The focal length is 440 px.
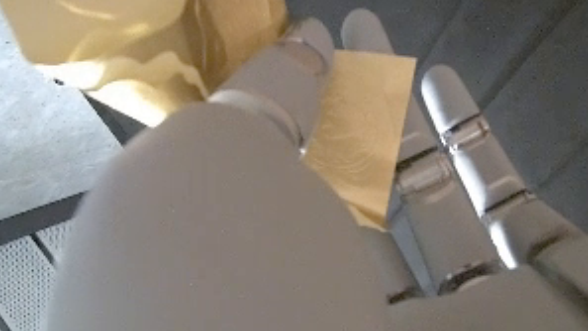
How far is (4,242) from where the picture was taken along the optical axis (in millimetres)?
1398

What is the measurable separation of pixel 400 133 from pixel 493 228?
3.5 cm

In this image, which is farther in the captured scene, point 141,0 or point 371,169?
point 371,169

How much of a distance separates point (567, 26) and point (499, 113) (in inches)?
4.14

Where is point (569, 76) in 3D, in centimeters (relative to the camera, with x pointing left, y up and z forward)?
(-29.8, 8.8, 45.1)

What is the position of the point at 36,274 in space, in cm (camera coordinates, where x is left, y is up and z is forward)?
(75.0, -30.0, 137.5)

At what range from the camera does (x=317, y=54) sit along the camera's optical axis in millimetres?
113

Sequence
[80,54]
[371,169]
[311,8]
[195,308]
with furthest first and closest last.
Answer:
[311,8] > [371,169] > [80,54] > [195,308]

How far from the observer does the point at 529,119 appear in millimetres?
479

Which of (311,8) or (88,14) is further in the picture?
(311,8)

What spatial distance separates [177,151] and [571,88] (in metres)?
0.507

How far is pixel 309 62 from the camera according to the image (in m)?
0.108

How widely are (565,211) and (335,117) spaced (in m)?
0.468

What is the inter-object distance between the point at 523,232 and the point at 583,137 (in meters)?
0.439

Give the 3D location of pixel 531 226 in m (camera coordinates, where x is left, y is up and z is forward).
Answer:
(-0.059, -0.014, 0.103)

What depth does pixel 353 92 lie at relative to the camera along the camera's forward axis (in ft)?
0.411

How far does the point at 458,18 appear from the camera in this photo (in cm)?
50.1

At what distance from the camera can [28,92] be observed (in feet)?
3.957

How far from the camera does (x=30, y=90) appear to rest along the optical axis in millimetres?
1205

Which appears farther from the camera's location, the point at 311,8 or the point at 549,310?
the point at 311,8

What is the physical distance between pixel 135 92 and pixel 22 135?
138.0 cm

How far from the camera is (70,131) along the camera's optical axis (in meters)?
1.403

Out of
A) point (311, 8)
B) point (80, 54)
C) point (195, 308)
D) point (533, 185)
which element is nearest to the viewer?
point (195, 308)
